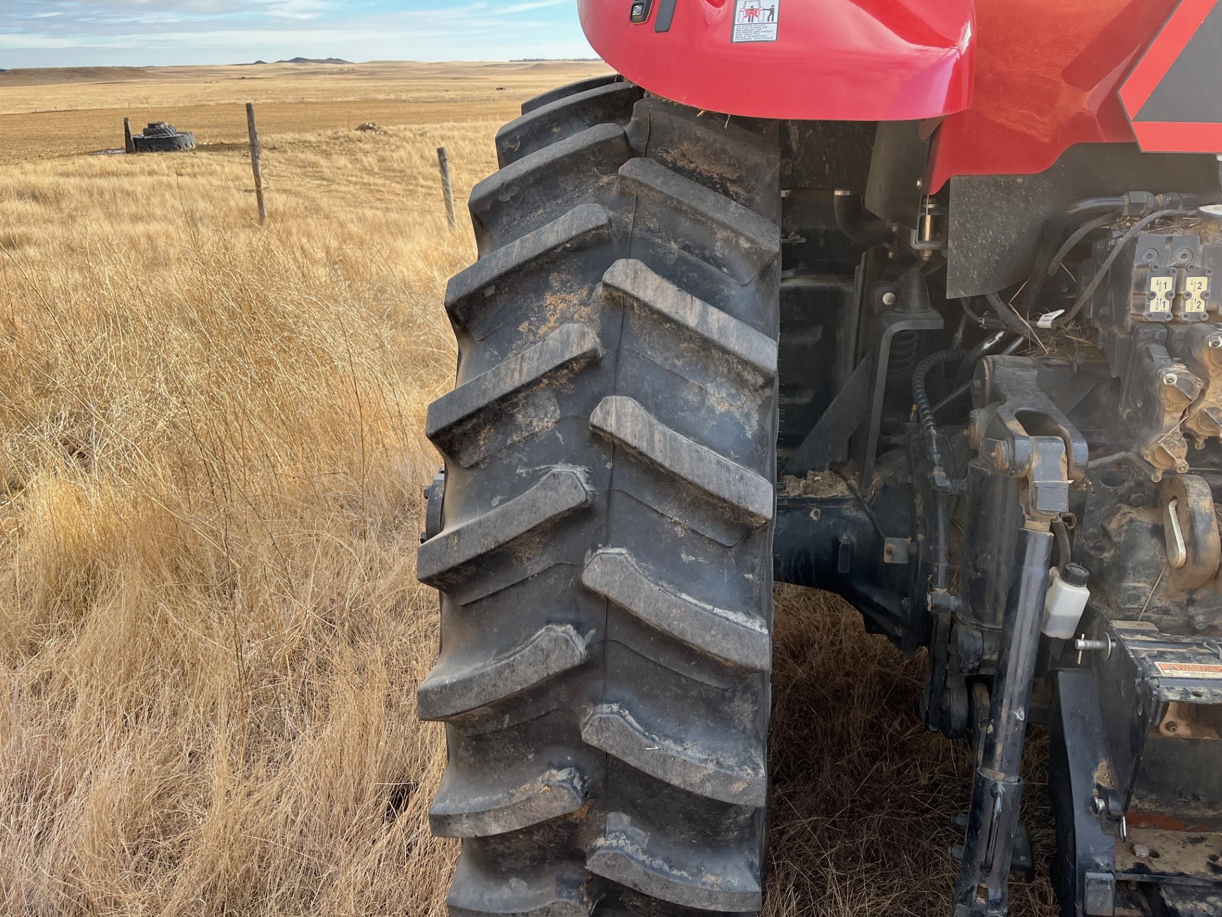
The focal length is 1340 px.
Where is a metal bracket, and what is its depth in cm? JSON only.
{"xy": [834, 425], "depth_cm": 294.4}
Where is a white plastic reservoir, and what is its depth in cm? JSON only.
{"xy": [1066, 600], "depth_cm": 227.7}
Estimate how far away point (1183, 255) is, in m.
2.20
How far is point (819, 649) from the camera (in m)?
3.61
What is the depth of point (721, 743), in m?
2.05
